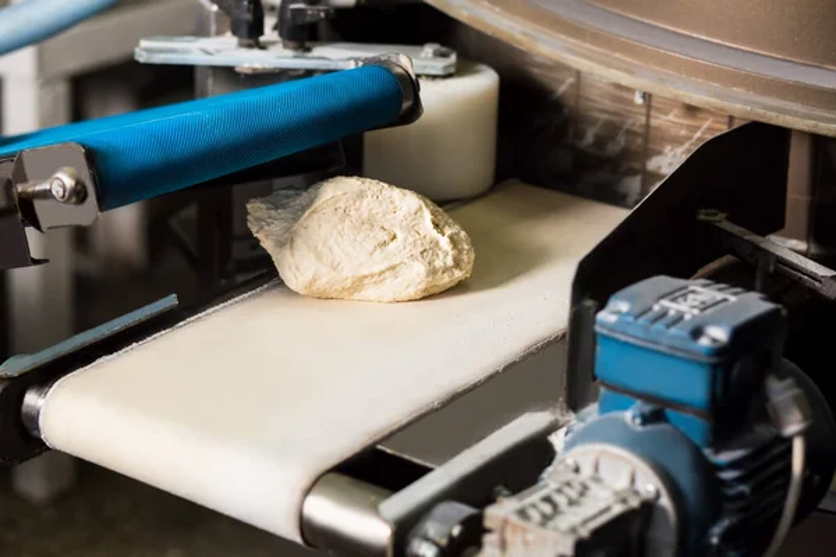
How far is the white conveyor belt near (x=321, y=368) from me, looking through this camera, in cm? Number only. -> 163.0
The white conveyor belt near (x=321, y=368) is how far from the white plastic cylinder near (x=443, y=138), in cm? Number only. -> 44.8
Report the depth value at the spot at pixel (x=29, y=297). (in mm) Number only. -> 2311
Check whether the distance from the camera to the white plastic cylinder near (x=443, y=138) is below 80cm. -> no
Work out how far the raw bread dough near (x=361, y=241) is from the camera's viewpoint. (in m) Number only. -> 1.756
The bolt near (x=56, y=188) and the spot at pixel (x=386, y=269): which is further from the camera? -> spot at pixel (x=386, y=269)
